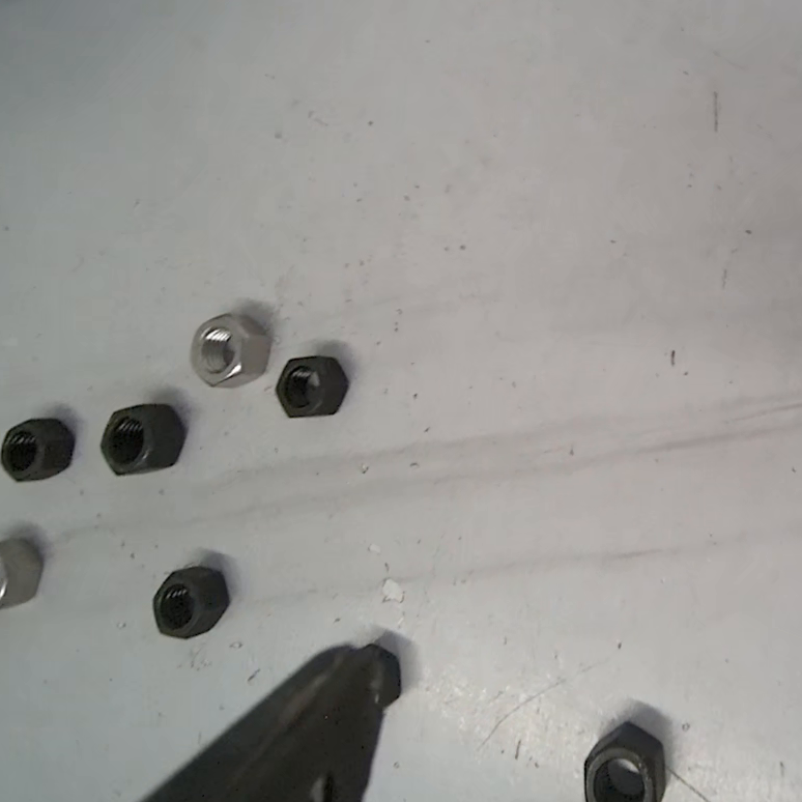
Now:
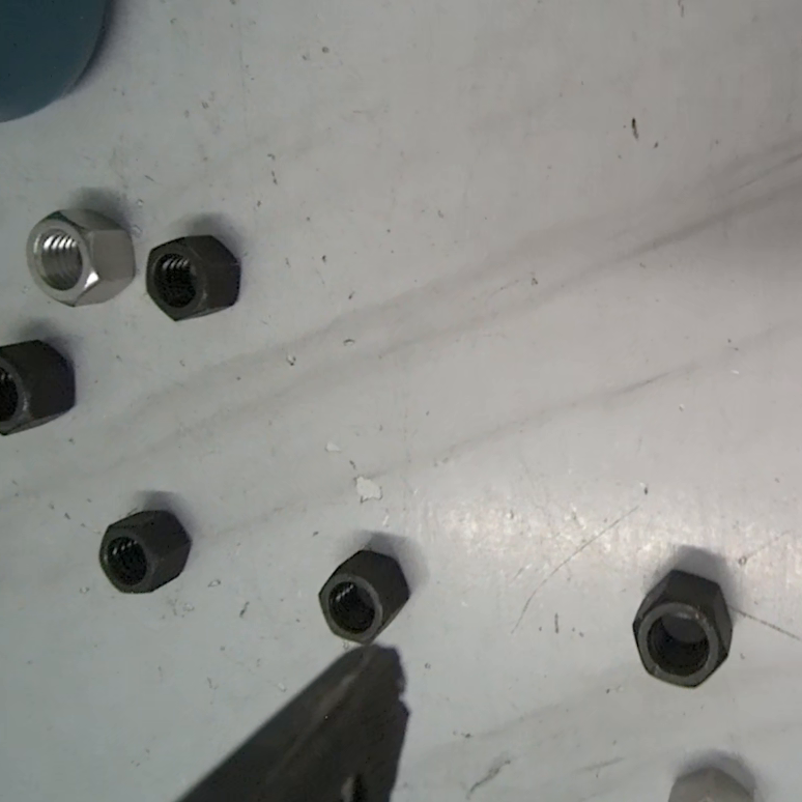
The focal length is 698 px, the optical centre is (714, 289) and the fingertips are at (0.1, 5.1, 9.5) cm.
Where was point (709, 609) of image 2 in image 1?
[651, 762]
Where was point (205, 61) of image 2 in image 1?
[372, 233]
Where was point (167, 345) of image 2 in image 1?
[269, 433]
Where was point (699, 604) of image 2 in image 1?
[644, 755]
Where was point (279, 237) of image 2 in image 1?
[385, 372]
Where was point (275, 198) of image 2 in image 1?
[391, 342]
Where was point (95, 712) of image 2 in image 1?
[87, 743]
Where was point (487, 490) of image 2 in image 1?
[490, 615]
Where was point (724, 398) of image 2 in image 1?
[697, 581]
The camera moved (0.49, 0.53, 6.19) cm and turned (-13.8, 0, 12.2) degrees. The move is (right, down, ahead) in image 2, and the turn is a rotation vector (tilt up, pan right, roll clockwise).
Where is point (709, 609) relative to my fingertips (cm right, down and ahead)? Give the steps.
Match in image 1: (651, 762)
Lens distortion: small, but non-square pixels can throw off triangulation
Depth by eye ≈ 18.1 cm
Right of the camera ≈ -0.1 cm
Down from the camera ≈ 7.8 cm
From the fingertips = (right, down, depth) - fingertips = (-0.1, 7.8, 18.1) - (0.1, 5.1, 9.5) = (-0.2, 2.7, 8.6) cm
Between the fingers? no
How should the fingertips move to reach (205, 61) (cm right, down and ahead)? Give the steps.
Match in image 1: (372, 233)
Lens distortion: small
Without the rotation = (372, 233) rotated by (13.8, 0, -12.2) degrees = (337, 137)
Parallax in x = 337 - 205 = 132 px
Pixels from centre = 337 - 714 = -377 px
Depth = (focal length * move right - pixels from centre * move ahead) / parallax = (698 * 0.49 - (-377) * 6.19) / 132 = (342.02 - (-2333.63)) / 132 = 2675.65 / 132 = 20.3 cm
Right of the camera ≈ -14.8 cm
Down from the camera ≈ -6.2 cm
From the fingertips = (right, down, depth) - fingertips = (-14.8, -6.2, 20.3) - (0.1, 5.1, 9.5) = (-14.9, -11.3, 10.8) cm
Between the fingers? no
